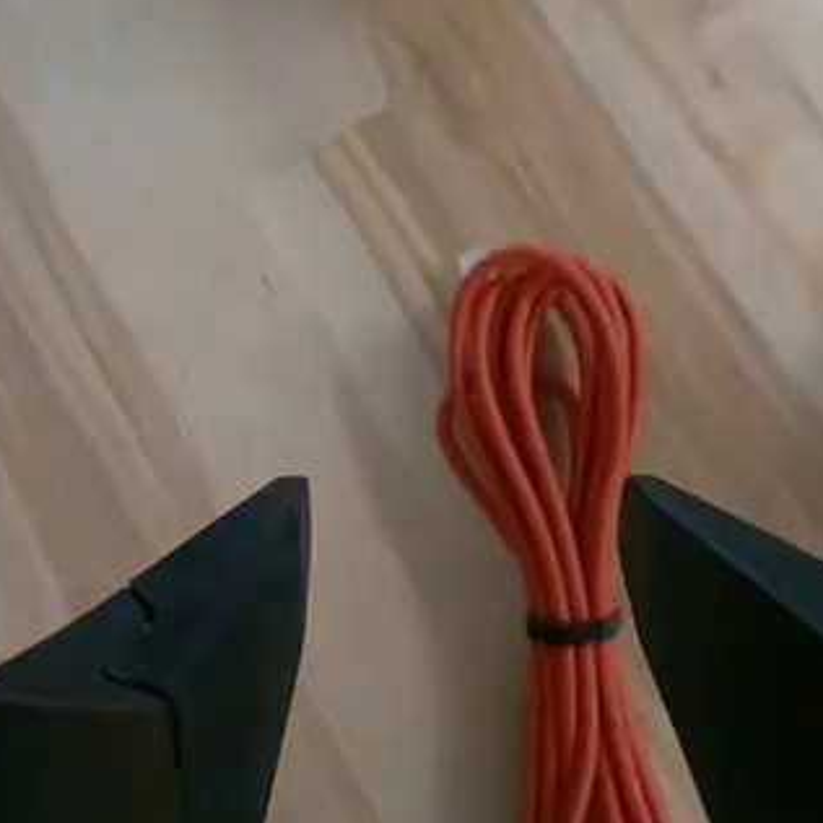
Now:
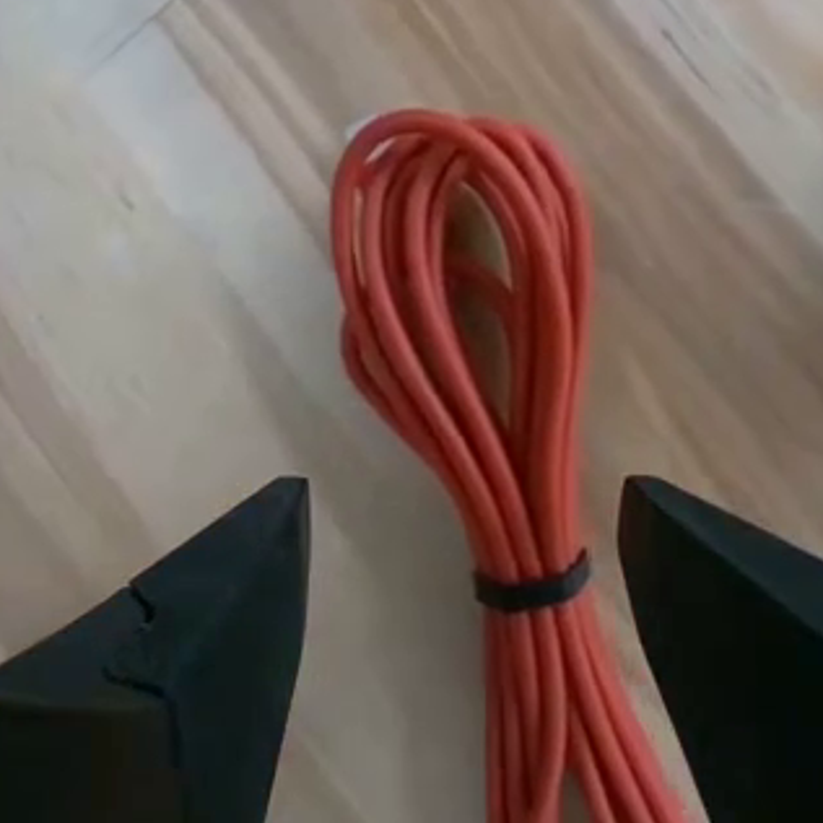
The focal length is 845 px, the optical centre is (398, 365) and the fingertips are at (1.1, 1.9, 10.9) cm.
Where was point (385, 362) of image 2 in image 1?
[481, 430]
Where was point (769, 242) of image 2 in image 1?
[769, 384]
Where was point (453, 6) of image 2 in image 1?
[542, 177]
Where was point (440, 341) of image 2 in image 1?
[525, 419]
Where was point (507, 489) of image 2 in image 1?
[567, 547]
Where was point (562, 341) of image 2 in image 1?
[620, 427]
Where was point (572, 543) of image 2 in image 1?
[614, 592]
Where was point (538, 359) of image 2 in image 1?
[600, 444]
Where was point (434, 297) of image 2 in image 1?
[525, 386]
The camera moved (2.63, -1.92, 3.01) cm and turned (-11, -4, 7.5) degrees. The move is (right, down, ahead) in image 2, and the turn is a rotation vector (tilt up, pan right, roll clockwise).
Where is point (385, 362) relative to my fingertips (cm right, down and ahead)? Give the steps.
Match in image 1: (481, 430)
Lens distortion: small
Without the rotation = (481, 430) rotated by (11, 4, -7.5) degrees = (539, 252)
Shift in x = 539 - 385 = 154 px
Pixels from centre = 539 - 398 = 141 px
Depth = (focal length * move right - pixels from centre * move ahead) / shift = (845 * 2.63 - 141 * 3.01) / 154 = (2222.35 - 424.41) / 154 = 1797.94 / 154 = 11.7 cm
Right of the camera = (x - centre x) * depth / focal length = (385 - 398) * 11.7 / 845 = -0.2 cm
Down from the camera = (y - centre y) * depth / focal length = (362 - 365) * 11.7 / 845 = 0.0 cm
From the fingertips = (right, down, depth) - fingertips = (-0.2, 0.0, 11.7) - (1.1, 1.9, 10.9) = (-1.3, -1.9, 0.8) cm
Between the fingers? maybe
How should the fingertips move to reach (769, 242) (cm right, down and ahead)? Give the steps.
Match in image 1: (769, 384)
Lens distortion: small
Without the rotation = (769, 384) rotated by (11, 4, -7.5) degrees = (838, 163)
Shift in y = 163 - 242 = -79 px
Pixels from centre = 163 - 365 = -202 px
Depth = (focal length * move down - pixels from centre * move ahead) / shift = (845 * (-1.92) - (-202) * 3.01) / (-79) = (-1622.4 - (-608.02)) / (-79) = -1014.38 / (-79) = 12.8 cm
Right of the camera = (x - centre x) * depth / focal length = (769 - 398) * 12.8 / 845 = 5.6 cm
Down from the camera = (y - centre y) * depth / focal length = (242 - 365) * 12.8 / 845 = -1.9 cm
From the fingertips = (right, down, depth) - fingertips = (5.6, -1.9, 12.8) - (1.1, 1.9, 10.9) = (4.5, -3.8, 1.9) cm
Between the fingers? no
